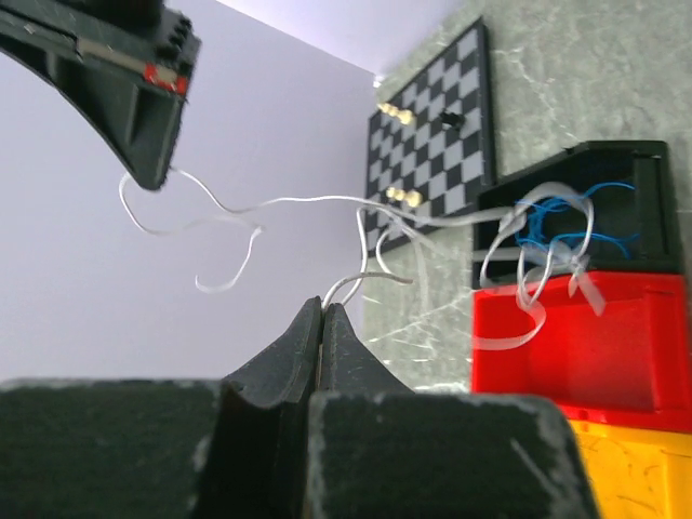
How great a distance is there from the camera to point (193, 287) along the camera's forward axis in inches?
26.79

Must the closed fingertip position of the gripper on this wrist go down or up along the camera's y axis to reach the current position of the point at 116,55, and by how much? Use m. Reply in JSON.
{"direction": "up", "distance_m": 0.118}

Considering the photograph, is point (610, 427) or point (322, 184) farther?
point (322, 184)

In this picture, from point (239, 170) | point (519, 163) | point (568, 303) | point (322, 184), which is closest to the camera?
point (568, 303)

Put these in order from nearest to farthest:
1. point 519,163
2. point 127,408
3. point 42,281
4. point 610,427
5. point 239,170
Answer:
point 127,408, point 610,427, point 519,163, point 42,281, point 239,170

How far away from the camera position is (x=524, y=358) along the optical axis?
471 mm

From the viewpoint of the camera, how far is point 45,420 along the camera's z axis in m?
0.032

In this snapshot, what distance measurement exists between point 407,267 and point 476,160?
21.3 centimetres

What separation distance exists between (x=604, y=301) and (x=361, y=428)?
1.488 ft

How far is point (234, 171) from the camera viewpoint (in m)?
0.751

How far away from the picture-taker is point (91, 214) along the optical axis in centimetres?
62.8

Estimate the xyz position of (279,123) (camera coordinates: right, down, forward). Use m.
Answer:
(-0.125, -0.267, 0.815)

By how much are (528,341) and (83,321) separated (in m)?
0.592

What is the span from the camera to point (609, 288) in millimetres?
358

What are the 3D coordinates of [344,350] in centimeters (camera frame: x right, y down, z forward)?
(0.0, 2.1, 9.9)

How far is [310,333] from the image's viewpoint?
0.111m

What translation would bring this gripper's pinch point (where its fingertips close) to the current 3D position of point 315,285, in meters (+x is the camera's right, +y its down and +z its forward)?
(-0.048, 0.026, 0.634)

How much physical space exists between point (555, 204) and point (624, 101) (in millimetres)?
123

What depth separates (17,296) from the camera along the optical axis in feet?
1.854

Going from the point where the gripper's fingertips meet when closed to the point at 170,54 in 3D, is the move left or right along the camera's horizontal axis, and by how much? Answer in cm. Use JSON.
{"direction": "left", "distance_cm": 8.1}

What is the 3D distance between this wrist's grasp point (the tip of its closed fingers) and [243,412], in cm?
10.9

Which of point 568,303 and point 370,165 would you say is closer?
point 568,303

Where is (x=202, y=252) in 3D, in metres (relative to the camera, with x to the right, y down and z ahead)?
(-0.234, -0.016, 0.698)

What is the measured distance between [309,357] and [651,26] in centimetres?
52.9

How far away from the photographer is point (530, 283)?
0.405m

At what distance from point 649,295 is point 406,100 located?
0.564m

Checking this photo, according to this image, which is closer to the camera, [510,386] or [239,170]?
[510,386]
